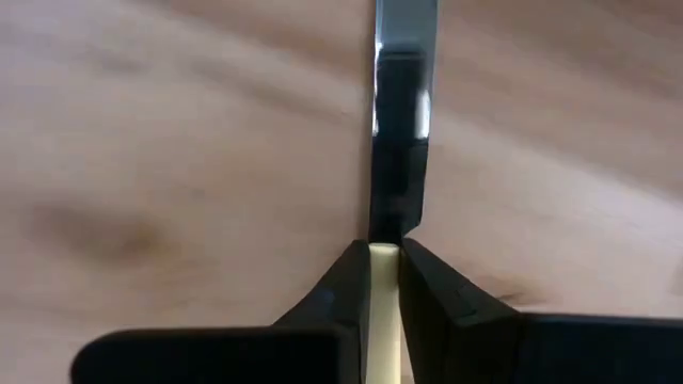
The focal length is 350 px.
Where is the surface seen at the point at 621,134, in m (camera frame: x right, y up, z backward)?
(0.077, 0.016, -0.096)

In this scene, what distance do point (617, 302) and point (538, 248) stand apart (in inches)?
1.57

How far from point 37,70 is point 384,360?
10.7 cm

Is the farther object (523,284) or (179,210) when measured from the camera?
(523,284)

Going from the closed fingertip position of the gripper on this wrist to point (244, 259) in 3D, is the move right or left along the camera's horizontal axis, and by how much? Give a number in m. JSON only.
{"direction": "left", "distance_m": 0.037}

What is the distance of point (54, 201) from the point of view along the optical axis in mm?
80

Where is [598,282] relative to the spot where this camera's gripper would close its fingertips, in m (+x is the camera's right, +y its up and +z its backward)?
(0.071, -0.011, -0.001)

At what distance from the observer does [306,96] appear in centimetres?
8.1

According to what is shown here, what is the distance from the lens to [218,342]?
0.03 metres

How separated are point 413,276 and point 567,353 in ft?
0.15

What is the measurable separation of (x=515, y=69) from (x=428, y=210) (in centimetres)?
4.1

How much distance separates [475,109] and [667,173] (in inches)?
2.66

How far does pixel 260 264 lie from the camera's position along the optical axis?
92 mm

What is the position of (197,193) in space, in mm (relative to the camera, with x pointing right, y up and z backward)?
(-36, 0, -84)

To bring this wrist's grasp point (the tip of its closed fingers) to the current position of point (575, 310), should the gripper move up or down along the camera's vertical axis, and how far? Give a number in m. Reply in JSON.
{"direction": "down", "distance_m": 0.021}

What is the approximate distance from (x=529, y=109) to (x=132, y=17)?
9.5cm

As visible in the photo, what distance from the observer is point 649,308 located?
0.383 ft

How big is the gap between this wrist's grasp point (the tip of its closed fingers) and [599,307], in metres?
0.08

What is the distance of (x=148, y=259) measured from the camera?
87 millimetres

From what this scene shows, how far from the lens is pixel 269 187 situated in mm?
85

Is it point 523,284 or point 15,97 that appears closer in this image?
point 15,97

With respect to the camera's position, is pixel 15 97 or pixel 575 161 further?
pixel 575 161

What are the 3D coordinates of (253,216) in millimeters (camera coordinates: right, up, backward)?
(-24, -6, -87)

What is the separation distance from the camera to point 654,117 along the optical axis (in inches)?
3.79

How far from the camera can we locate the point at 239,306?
95 millimetres
